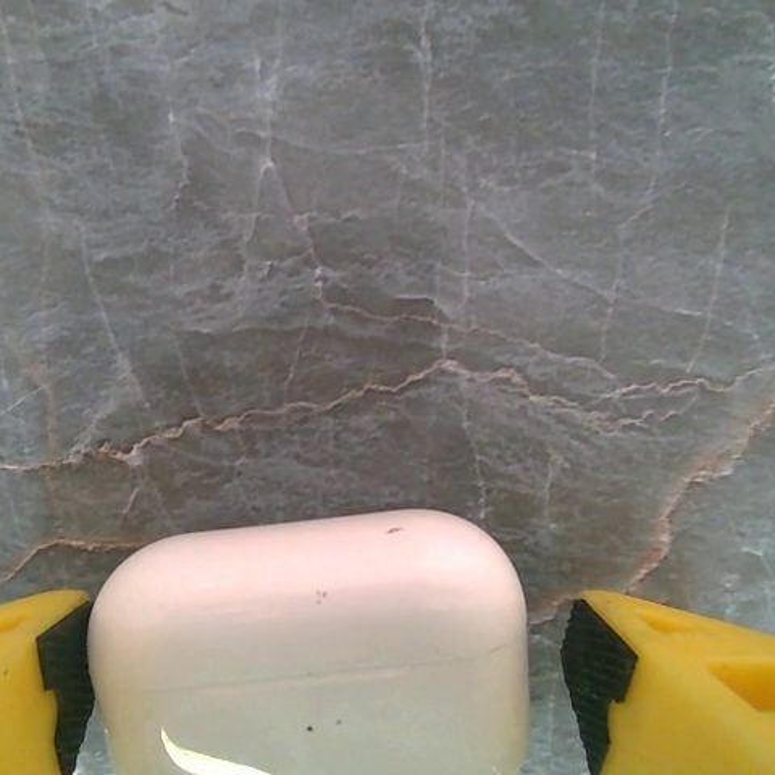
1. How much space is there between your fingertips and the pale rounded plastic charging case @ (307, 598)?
approx. 19 millimetres
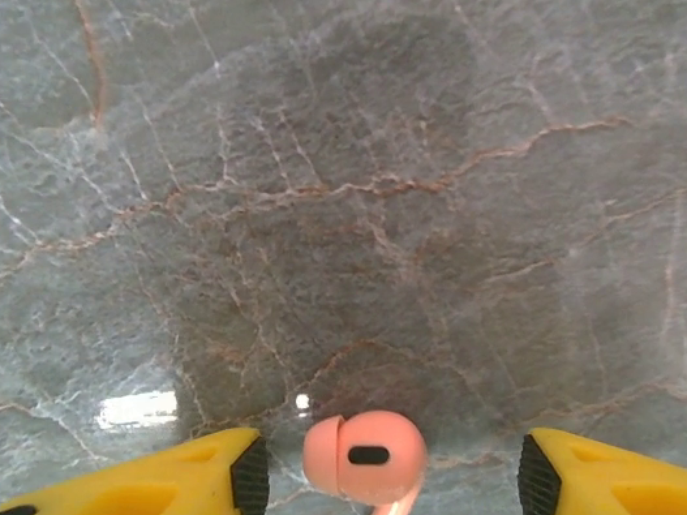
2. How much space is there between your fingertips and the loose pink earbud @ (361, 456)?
approx. 8 millimetres
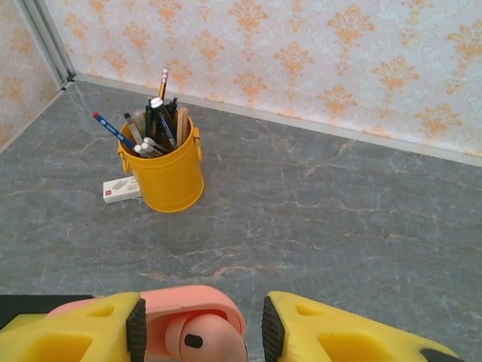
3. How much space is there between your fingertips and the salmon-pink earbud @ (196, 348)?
approx. 14 millimetres
